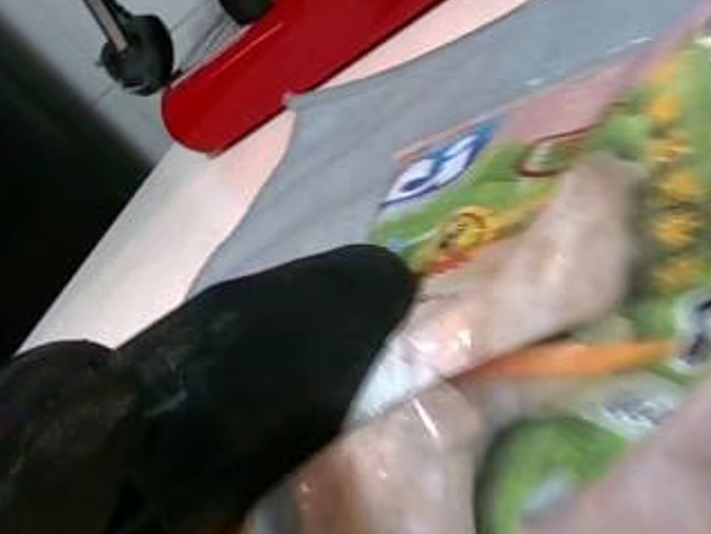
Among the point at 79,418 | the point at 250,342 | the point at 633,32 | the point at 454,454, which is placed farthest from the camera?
the point at 633,32

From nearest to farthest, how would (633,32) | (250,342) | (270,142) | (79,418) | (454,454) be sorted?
(79,418) → (454,454) → (250,342) → (633,32) → (270,142)

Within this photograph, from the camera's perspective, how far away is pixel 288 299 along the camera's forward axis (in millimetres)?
136

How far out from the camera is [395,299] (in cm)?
13.9

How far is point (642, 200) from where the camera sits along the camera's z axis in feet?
0.382

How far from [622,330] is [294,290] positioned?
52mm

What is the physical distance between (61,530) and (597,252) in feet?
0.233

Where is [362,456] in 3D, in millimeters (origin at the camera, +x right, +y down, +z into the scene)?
(1, 24, 114)

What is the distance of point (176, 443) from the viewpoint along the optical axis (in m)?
0.121

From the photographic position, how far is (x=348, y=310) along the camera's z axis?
0.448 feet

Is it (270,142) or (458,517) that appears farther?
(270,142)

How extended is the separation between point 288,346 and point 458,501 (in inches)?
1.49

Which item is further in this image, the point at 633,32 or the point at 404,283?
the point at 633,32

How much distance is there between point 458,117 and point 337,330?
0.135 metres

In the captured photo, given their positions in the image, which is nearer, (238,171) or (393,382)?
(393,382)

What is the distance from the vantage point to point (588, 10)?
24.4cm

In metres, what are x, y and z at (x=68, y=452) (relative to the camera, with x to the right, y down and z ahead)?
(-0.026, 0.017, 0.080)

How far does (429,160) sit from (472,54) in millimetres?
102

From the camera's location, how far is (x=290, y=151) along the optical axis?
36.0cm

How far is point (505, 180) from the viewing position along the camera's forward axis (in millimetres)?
155

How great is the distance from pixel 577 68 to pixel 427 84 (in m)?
0.086

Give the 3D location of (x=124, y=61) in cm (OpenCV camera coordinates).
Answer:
(-12.6, -11.0, 49.5)

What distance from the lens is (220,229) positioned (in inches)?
14.49
